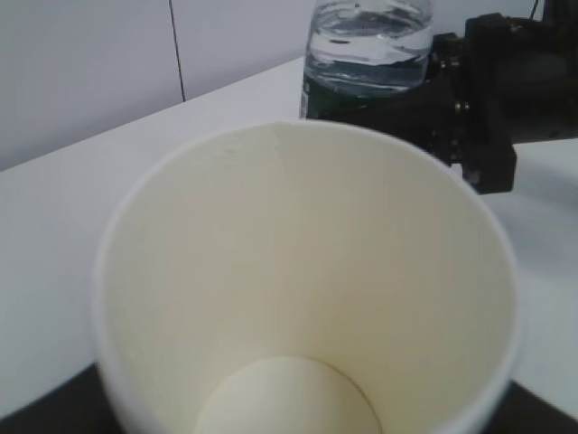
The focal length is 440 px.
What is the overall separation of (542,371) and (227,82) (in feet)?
1.419

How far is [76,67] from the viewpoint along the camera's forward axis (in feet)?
1.290

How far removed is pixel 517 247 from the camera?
318 millimetres

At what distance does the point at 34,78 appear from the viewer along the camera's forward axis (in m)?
0.371

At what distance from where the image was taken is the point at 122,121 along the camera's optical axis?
45.0 centimetres

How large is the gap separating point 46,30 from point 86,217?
0.533 ft

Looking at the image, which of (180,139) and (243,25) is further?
(243,25)

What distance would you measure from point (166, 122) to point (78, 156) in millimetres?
91

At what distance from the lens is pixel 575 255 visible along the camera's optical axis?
31.3 centimetres

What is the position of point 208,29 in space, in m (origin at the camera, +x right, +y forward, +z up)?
(-0.087, 0.483, 0.187)

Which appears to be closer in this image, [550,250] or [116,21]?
[550,250]

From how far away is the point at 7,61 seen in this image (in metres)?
0.350

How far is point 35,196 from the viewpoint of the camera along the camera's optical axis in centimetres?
34.1

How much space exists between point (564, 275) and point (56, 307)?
31.9 cm

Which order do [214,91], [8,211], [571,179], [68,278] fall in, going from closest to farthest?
[68,278]
[8,211]
[571,179]
[214,91]

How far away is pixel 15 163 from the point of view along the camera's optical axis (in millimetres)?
388

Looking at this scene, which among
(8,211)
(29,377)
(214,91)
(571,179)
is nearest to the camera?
(29,377)

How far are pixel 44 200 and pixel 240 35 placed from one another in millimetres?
296

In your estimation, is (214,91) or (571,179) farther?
(214,91)

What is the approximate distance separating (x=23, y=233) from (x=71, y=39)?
175 mm

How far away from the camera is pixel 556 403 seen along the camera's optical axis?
8.86 inches

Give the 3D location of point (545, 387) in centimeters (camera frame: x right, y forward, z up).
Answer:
(13.3, 23.2, -9.6)

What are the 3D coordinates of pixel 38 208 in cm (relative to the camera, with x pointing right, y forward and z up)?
(-18.4, 33.0, -0.4)
